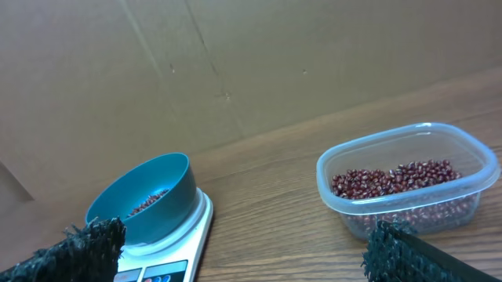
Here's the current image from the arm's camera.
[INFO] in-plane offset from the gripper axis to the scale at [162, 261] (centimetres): 11.8 left, 22.2 down
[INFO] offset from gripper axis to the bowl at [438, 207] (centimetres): 17.7 right, 8.4 down
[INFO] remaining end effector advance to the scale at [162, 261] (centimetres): 17.2
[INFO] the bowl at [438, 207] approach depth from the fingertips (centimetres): 11.8
